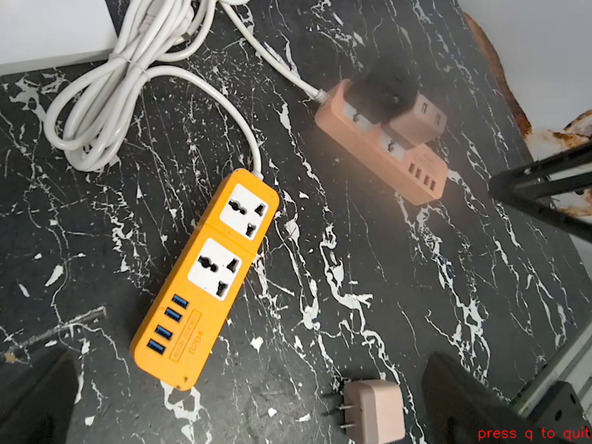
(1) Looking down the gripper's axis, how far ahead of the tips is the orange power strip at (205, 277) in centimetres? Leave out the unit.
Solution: 14
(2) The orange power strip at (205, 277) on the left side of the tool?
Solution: Yes
